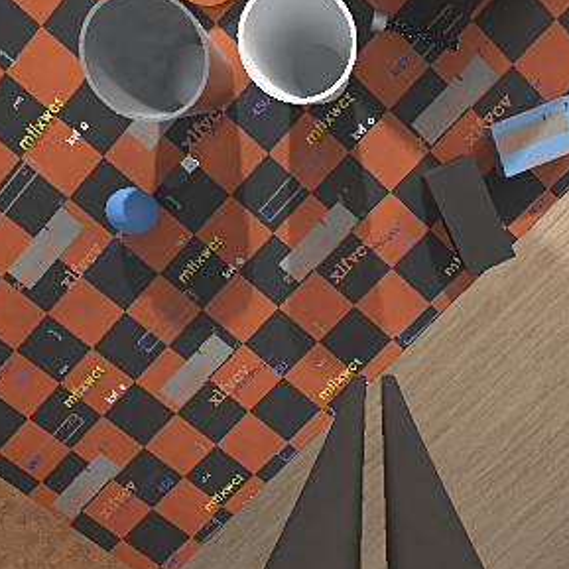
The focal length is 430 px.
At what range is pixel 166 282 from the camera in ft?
1.477

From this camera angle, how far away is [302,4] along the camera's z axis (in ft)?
0.904

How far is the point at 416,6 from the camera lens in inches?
12.82

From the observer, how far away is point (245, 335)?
1.483 feet

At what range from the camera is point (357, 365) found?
0.439 metres

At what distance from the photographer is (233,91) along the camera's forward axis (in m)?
0.381

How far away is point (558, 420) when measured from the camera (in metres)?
1.310

